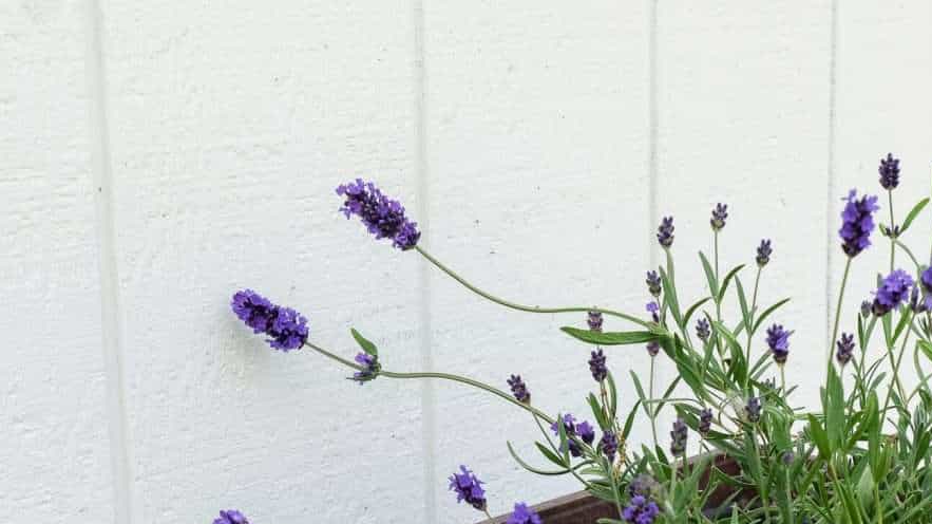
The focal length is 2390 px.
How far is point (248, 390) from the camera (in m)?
0.92
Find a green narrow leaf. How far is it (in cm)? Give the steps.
Location: (611, 336)
Edge pixels: (559, 329), (661, 337)
Size in pixels = √((661 - 559)² + (337 - 329)²) = 102 px
True size ≈ 3.6 cm
Depth = focal length · true size / size in pixels = 2390 · 3.6 / 102 = 84.4 cm
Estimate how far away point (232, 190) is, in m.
0.90
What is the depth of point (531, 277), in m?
1.04
